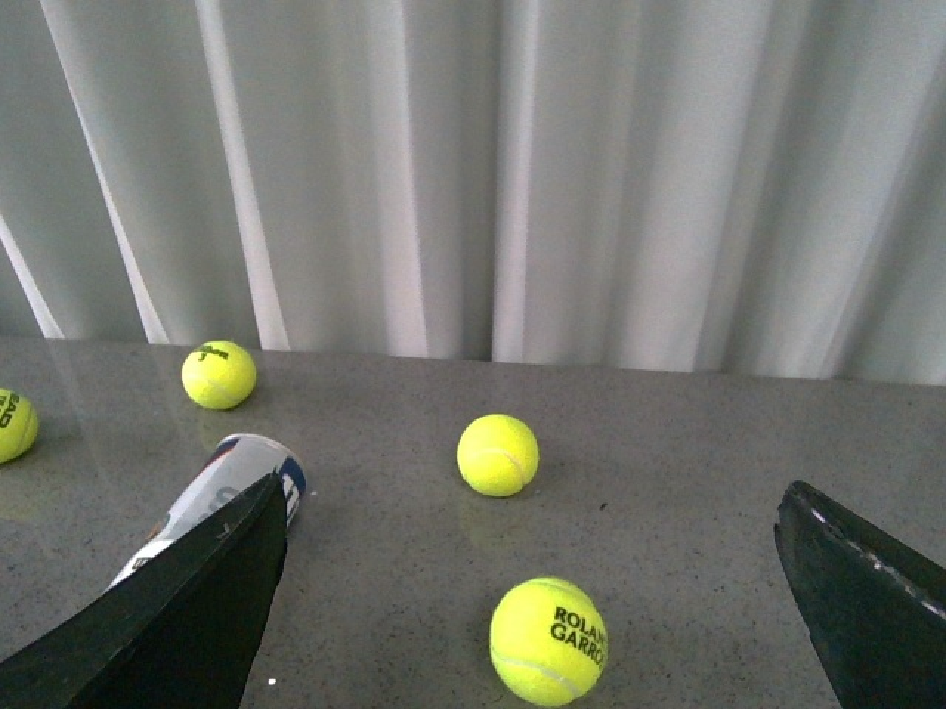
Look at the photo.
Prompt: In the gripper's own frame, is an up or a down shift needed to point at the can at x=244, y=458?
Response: down

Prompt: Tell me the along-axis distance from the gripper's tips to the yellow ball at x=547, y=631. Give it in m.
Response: 0.13

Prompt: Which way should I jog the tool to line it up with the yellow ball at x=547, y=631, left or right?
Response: right

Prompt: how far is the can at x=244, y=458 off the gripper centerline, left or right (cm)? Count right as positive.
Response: -17

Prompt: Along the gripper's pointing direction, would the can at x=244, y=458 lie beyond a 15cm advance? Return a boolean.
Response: True

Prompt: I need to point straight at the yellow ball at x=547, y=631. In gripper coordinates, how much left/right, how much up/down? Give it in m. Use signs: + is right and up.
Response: 0.03, -0.22

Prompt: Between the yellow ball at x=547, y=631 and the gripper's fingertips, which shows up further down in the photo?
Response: The yellow ball at x=547, y=631

